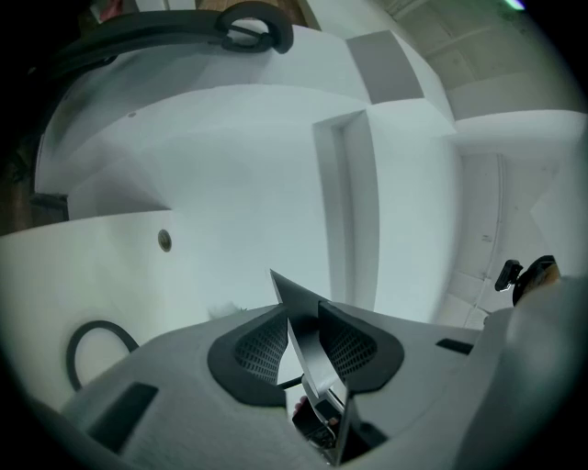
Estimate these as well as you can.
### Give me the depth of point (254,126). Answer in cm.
39.9 centimetres

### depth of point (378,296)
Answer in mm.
563 millimetres

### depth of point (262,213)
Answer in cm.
48.4 centimetres

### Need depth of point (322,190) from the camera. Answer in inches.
21.3 inches

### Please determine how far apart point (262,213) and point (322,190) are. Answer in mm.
258 millimetres

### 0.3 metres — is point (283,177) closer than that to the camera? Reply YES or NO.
NO

